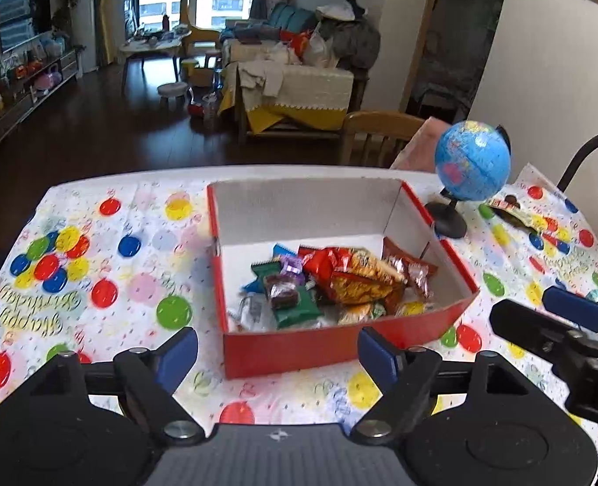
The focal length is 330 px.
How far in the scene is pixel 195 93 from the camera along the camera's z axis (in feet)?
8.45

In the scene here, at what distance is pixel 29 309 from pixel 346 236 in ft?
1.61

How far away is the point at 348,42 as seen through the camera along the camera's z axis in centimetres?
179.4

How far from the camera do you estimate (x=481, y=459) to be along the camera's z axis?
0.146ft

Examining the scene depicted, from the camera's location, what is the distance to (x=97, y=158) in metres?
1.91

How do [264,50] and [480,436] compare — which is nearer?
[480,436]

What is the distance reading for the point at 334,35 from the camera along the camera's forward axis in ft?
6.08

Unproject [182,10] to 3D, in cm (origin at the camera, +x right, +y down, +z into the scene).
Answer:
(-150.6, -317.7, 341.8)

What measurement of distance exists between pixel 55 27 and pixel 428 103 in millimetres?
4590

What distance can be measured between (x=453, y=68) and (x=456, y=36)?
87.9 cm

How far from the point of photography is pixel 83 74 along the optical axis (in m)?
3.30

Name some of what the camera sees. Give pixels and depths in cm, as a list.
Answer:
- snacks [338, 282]: 34.6 cm
- red box [303, 348]: 29.7 cm

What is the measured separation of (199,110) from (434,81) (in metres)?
2.58

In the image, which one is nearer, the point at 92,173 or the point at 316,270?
the point at 316,270

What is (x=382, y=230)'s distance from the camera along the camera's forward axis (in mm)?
533

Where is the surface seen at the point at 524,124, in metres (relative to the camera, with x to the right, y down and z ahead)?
(0.805, -0.423, 0.904)

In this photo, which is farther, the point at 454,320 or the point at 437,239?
the point at 437,239

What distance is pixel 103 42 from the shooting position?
328.3 cm
